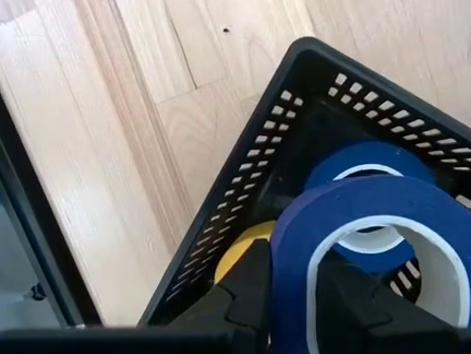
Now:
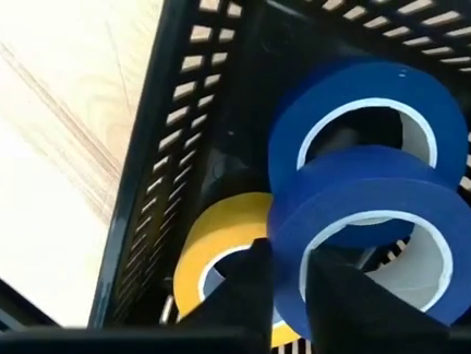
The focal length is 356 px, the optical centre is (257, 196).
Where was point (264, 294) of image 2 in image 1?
on the gripper
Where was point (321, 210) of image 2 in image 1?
moved
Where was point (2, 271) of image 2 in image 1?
[76, 245]
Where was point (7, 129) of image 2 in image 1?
[129, 153]
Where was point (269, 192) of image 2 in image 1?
hidden
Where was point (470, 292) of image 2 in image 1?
hidden
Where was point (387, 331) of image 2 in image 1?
on the gripper
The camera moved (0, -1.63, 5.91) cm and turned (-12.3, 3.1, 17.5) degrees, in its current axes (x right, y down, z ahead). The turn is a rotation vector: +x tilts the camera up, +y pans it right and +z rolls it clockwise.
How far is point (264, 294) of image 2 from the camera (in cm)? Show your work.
Match in image 1: it moves with the camera, so can't triangulate
Depth by eye ≈ 7.2 cm
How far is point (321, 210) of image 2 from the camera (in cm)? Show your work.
Match in image 1: it moved, so can't triangulate
Depth by eye ≈ 9.3 cm
